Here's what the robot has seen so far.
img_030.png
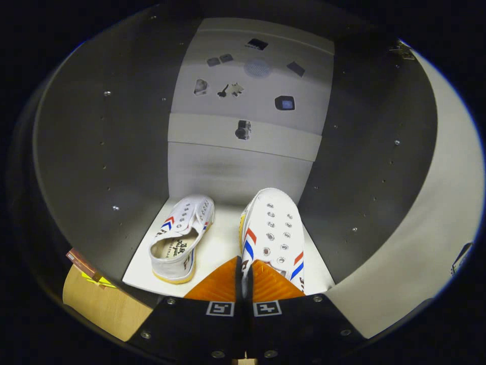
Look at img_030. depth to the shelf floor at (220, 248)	271 mm
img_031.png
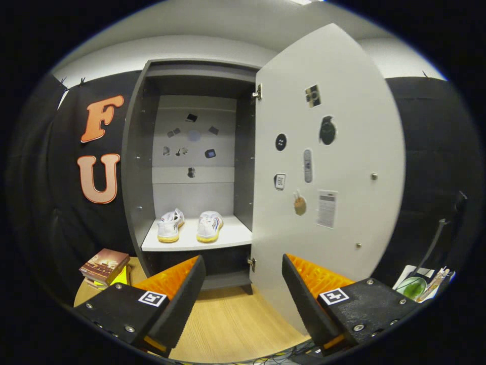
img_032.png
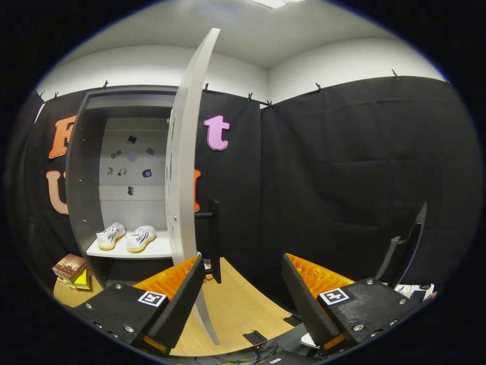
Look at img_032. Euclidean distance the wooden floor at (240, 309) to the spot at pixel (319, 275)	643 mm
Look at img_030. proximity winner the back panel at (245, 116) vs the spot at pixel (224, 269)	The spot at pixel (224, 269)
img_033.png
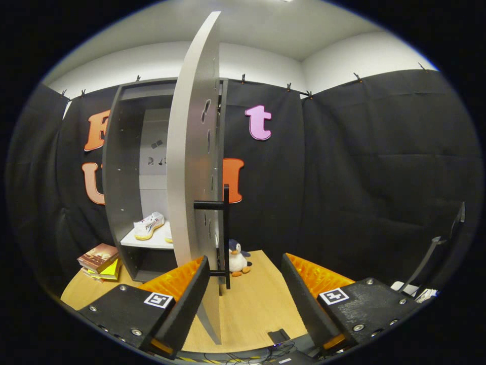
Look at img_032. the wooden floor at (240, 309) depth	481 mm
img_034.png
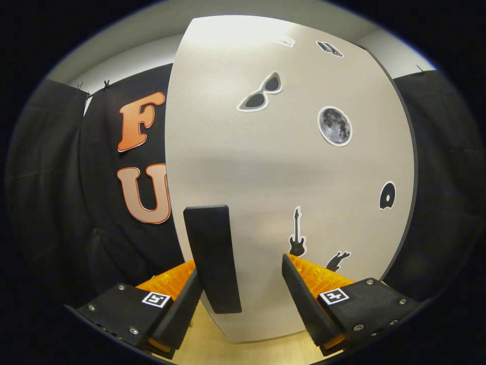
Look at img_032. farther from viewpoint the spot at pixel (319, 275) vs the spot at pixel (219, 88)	The spot at pixel (219, 88)
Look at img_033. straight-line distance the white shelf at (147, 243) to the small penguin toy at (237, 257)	445 mm
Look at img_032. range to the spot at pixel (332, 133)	798 mm
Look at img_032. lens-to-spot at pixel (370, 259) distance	554 mm
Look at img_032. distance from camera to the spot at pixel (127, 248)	411 mm
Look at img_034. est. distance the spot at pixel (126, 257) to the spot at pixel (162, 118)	725 mm
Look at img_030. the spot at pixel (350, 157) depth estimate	236 mm
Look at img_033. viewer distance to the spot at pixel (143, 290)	66 mm
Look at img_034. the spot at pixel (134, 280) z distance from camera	570 mm
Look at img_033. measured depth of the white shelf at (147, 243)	447 mm
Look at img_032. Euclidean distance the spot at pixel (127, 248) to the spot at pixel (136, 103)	546 mm
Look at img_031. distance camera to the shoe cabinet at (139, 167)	413 mm
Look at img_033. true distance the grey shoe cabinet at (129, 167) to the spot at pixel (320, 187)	1064 mm
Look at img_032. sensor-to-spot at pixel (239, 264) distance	1109 mm
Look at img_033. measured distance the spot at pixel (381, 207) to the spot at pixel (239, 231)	856 mm
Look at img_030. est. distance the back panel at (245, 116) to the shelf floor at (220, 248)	299 mm
